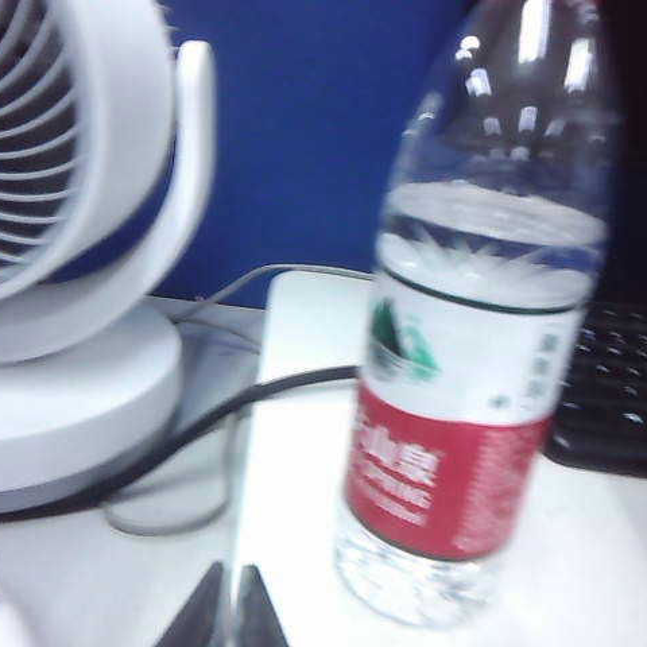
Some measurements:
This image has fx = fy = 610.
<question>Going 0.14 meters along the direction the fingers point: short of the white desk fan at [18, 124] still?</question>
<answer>yes</answer>
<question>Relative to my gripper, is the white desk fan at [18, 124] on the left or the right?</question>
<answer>Pretty sure it's left.</answer>
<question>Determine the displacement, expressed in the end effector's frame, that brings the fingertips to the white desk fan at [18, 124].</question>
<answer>Shift 0.108 meters to the left, 0.028 meters up and 0.199 meters forward.</answer>
